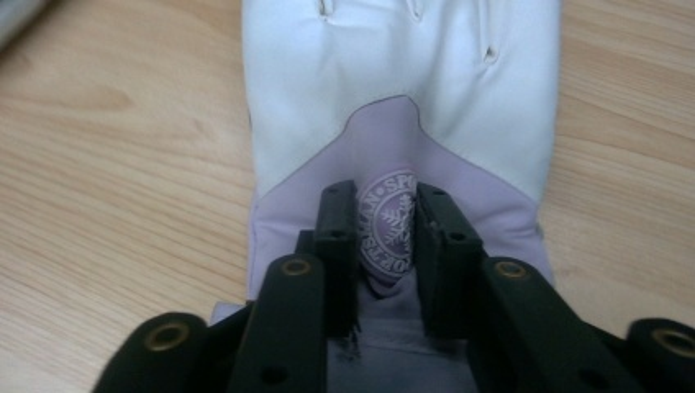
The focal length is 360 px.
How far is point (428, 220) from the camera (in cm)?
8.5
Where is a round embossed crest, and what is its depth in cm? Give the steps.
Location: (387, 197)
Endpoints: (387, 174), (387, 282)
Apparent size = 282 - 174 = 108 px
Physical size ≈ 2.8 cm
Distance = focal length · physical size / apparent size = 360 · 2.8 / 108 = 9.3 cm
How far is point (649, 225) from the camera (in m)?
0.129
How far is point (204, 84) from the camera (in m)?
0.148
